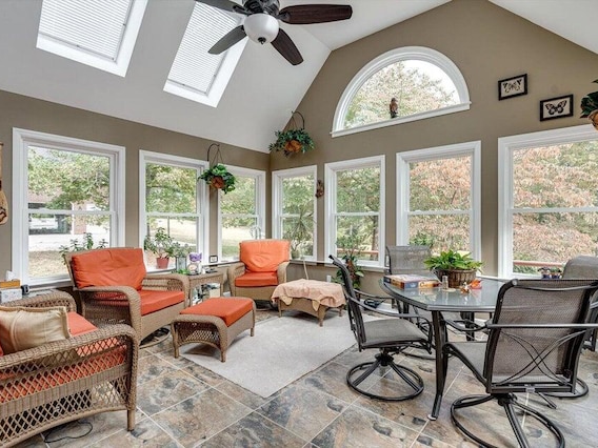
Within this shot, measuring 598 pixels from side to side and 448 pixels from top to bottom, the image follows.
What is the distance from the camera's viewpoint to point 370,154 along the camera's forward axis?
4693 millimetres

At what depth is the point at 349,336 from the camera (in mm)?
3479

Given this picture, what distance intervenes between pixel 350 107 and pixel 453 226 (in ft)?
8.15

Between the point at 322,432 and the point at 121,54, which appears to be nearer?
the point at 322,432

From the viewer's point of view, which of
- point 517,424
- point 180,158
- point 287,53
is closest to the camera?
point 517,424

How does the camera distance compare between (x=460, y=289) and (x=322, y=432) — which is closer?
(x=322, y=432)

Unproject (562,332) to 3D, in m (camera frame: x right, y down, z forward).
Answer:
(1.38, 0.57, 1.58)

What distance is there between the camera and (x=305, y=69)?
514 cm

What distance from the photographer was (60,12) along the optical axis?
3258mm

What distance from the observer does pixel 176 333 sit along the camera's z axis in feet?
9.84

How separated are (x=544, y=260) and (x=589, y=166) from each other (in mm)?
1077

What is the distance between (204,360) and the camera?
2943 millimetres

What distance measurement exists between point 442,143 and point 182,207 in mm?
3848

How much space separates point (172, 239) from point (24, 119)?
2.11m

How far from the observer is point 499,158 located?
356 centimetres

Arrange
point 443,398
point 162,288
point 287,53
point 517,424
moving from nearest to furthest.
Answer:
point 517,424 < point 443,398 < point 287,53 < point 162,288

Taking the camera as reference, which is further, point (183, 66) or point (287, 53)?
point (183, 66)

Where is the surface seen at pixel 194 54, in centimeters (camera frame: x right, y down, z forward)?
(-139, -227, 423)

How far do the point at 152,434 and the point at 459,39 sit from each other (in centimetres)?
502

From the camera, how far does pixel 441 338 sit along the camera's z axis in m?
2.07

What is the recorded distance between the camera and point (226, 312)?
2.98m

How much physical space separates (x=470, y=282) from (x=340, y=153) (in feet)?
10.5

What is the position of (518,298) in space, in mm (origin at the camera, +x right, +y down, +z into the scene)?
(1085, 367, 1495)
